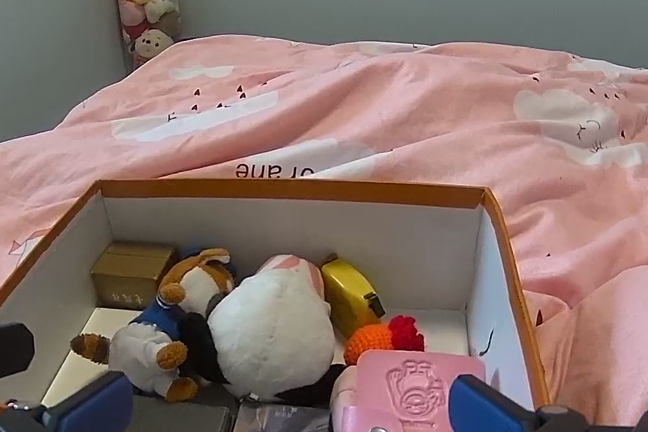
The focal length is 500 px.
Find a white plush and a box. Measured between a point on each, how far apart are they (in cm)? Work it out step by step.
White plush: at (273, 331), depth ≈ 28.7 cm
Box: at (126, 275), depth ≈ 35.1 cm
Offset in the image plane ≈ 11.5 cm
Depth offset = 35.1 - 28.7 = 6.4 cm
Straight-line distance = √(offset in the image plane² + depth offset²) = √(11.5² + 6.4²) = 13.2 cm
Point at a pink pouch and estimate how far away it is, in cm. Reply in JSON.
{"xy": [390, 399], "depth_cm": 24.2}
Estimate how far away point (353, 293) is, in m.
0.33
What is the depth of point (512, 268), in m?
0.24
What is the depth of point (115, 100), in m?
0.80
